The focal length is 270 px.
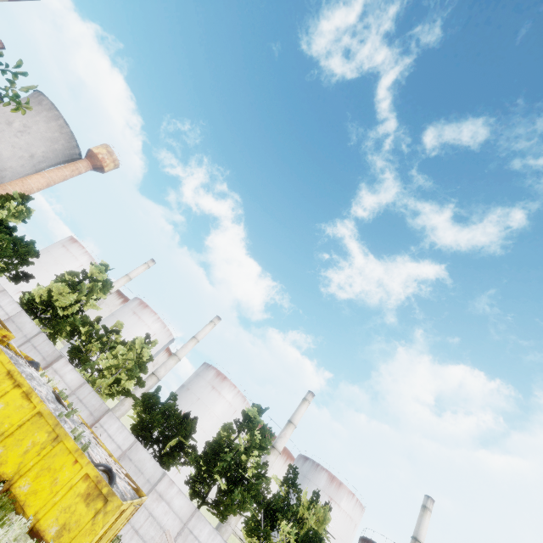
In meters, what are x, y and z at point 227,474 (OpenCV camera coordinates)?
(-3.06, 14.21, 18.98)

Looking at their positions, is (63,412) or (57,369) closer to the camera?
(63,412)

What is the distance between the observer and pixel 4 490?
35.3 ft

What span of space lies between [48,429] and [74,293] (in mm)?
17975

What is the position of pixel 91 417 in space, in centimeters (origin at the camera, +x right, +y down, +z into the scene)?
(-1242, 1002, 1870)

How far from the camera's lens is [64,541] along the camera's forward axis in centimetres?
1022

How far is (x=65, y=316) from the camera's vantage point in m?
25.3

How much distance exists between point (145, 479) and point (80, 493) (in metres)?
7.39

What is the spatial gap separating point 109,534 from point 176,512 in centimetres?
513

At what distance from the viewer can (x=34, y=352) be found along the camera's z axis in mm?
20453

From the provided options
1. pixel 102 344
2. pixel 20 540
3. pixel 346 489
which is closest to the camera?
pixel 20 540

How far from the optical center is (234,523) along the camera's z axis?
125ft

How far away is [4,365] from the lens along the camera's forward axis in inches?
525

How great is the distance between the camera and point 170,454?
68.4 ft

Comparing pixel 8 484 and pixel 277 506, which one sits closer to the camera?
pixel 8 484

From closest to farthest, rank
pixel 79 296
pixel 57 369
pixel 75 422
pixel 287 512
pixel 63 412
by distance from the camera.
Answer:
pixel 63 412, pixel 75 422, pixel 57 369, pixel 287 512, pixel 79 296

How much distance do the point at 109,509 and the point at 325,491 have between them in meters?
42.7

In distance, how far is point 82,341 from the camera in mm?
25844

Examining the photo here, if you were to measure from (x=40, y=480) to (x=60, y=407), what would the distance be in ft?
11.3

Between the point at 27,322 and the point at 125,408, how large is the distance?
30.4 metres

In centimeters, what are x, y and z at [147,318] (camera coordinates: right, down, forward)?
(-2504, 948, 5469)

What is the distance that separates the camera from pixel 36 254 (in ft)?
97.6

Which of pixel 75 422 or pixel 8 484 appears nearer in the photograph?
pixel 8 484
